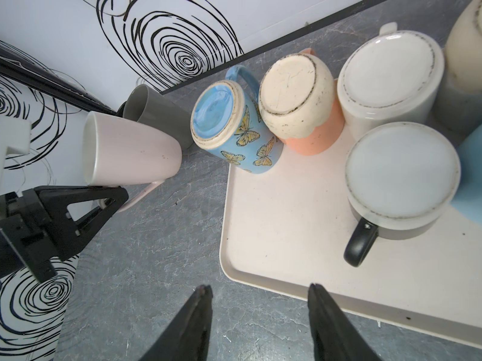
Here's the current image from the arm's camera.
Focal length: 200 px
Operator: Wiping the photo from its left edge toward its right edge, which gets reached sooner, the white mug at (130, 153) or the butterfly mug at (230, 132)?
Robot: The white mug.
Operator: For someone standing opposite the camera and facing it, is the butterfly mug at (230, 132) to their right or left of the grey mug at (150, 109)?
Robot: Left.
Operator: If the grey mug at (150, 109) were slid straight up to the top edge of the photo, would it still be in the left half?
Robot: Yes.
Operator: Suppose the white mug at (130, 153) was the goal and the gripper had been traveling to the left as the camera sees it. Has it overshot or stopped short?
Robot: Stopped short.
